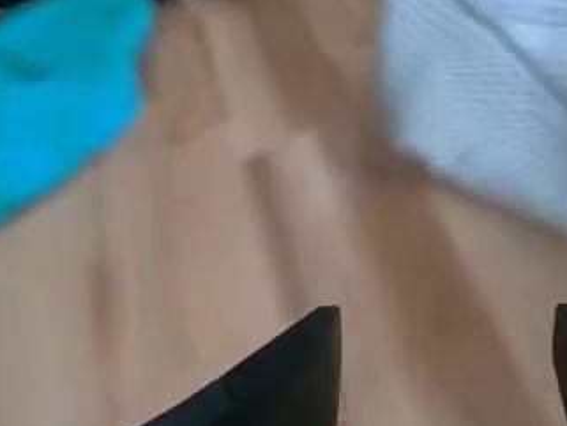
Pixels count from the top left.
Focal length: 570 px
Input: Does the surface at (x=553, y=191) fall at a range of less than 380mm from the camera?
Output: Yes
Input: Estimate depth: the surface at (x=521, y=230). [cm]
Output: Approx. 24.3cm
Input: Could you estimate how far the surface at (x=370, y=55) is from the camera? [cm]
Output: Approx. 35.1cm
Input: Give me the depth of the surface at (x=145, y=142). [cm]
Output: Approx. 39.2cm
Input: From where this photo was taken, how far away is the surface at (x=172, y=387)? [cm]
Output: Approx. 27.8cm
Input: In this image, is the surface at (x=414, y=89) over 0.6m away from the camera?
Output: No
